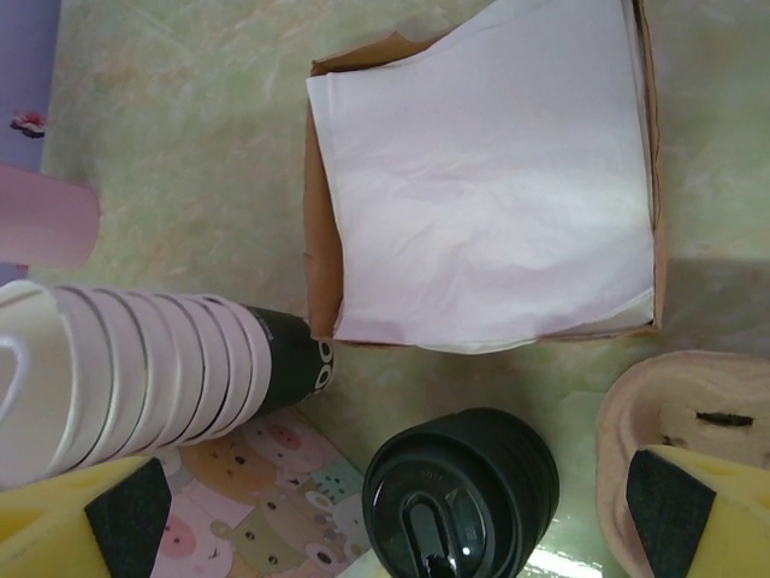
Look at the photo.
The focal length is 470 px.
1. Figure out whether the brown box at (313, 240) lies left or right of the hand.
left
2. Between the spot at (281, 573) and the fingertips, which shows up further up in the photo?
The fingertips
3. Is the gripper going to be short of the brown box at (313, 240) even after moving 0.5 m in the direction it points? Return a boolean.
False
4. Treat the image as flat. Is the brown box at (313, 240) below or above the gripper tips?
Above
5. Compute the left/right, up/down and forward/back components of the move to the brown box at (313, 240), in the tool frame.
Left 0.054 m, down 0.034 m and forward 0.244 m
